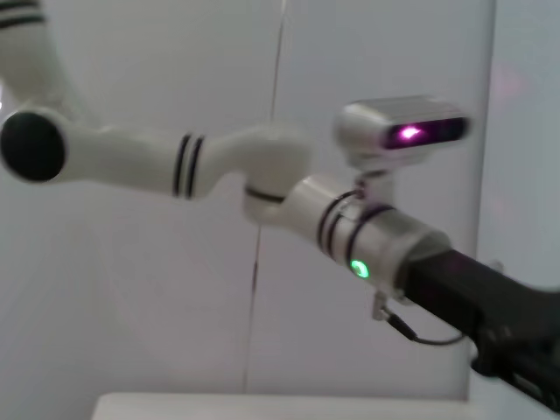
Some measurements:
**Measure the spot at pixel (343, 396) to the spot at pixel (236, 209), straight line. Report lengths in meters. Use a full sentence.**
The distance separating the spot at pixel (343, 396) and the spot at pixel (236, 209) is roughly 0.330 m.

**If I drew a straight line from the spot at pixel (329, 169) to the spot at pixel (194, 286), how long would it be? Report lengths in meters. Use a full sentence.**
The actual distance between the spot at pixel (329, 169) and the spot at pixel (194, 286) is close to 0.269 m.

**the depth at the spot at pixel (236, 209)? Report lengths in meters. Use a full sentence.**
From the look of it, the spot at pixel (236, 209) is 0.786 m from the camera.

